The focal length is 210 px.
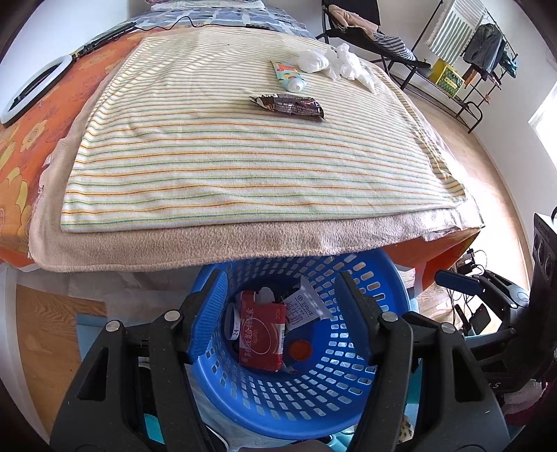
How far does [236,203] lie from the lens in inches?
5.90

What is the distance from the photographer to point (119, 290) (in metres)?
0.331

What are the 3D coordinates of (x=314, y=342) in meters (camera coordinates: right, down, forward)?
(0.071, 0.252, 0.381)

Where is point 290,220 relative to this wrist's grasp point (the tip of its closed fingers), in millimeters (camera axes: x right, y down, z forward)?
(8, -34, 30)

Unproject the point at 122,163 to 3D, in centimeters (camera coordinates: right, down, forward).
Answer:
(-13.3, -4.7, 14.2)

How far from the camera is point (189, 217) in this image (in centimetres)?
13.7

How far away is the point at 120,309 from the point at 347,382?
0.428 m

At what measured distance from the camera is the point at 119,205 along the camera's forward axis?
5.00 inches

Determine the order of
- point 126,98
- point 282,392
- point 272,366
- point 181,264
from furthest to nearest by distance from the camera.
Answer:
1. point 272,366
2. point 282,392
3. point 126,98
4. point 181,264

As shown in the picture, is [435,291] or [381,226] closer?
[381,226]

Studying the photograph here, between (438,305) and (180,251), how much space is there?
0.767 meters

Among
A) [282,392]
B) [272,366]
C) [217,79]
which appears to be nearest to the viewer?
[217,79]

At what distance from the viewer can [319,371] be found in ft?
0.961

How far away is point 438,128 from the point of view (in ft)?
4.163

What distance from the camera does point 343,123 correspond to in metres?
0.237

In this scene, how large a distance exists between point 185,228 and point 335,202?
121 mm

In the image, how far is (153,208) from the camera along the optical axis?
0.134 metres

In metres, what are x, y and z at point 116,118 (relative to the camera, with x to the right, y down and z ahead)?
(-0.170, -0.105, 0.157)

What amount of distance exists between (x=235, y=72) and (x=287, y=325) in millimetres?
421

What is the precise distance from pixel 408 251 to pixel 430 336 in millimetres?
337

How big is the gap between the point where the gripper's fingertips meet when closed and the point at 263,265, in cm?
20.8

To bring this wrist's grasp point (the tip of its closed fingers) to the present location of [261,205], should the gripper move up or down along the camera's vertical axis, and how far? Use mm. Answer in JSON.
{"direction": "up", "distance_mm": 45}

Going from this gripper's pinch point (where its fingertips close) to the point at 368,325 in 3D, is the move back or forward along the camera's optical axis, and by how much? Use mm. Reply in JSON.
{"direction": "back", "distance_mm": 60}

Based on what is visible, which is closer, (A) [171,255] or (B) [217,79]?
(A) [171,255]

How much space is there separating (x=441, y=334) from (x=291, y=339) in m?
0.375

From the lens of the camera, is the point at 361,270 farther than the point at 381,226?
Yes

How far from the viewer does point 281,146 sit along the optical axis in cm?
19.4
